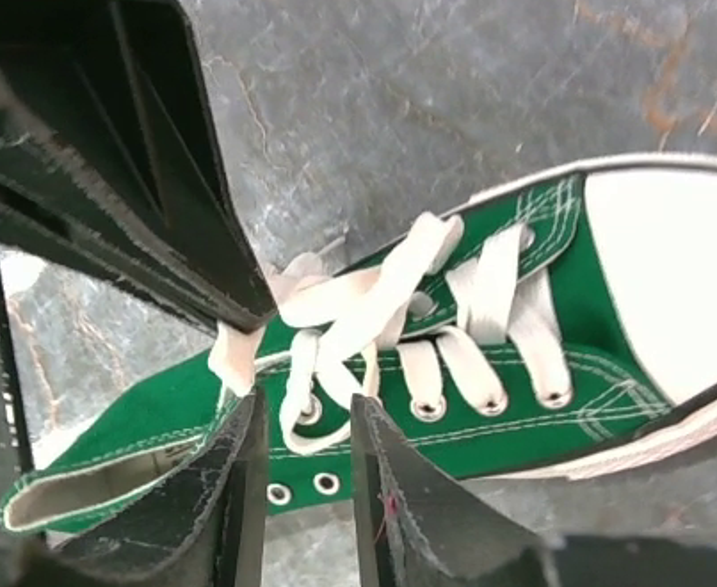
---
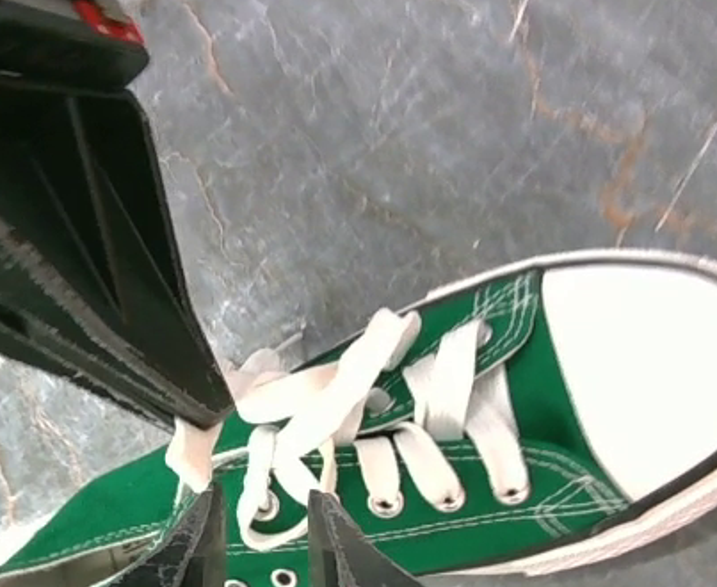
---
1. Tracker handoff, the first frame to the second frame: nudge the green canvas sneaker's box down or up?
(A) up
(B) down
(B)
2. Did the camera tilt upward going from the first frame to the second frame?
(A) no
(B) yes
(B)
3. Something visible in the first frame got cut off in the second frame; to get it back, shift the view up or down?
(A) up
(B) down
(B)
